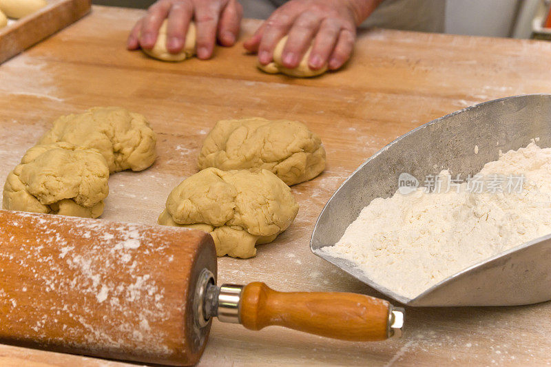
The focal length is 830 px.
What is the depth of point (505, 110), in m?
0.68
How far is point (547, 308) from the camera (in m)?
0.58
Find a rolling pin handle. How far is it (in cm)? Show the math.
Location: (297, 310)
Edge pixels: (194, 300), (403, 323)
Size in the image = √((403 - 194)² + (323 - 300)²) = 210 px
Physical size ≈ 13.1 cm
Depth = focal length · physical size / size in the image = 830 · 13.1 / 210 = 51.8 cm
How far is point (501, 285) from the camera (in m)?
0.54
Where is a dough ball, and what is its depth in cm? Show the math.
Location: (233, 208)
Edge pixels: (167, 204), (296, 212)
Size in the image = √((296 - 167)² + (212 - 204)²) = 129 px
Physical size ≈ 9.9 cm
Depth = focal length · physical size / size in the image = 830 · 9.9 / 129 = 63.7 cm
